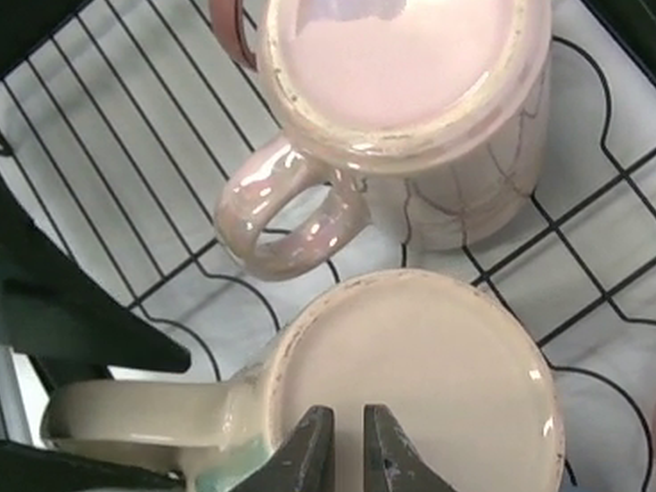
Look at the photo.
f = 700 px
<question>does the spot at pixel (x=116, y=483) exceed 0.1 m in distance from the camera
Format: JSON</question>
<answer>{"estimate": true}</answer>
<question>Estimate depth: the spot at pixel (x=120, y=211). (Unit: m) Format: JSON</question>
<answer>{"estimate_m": 0.357}</answer>
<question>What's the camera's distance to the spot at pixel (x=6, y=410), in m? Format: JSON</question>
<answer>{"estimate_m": 0.375}</answer>
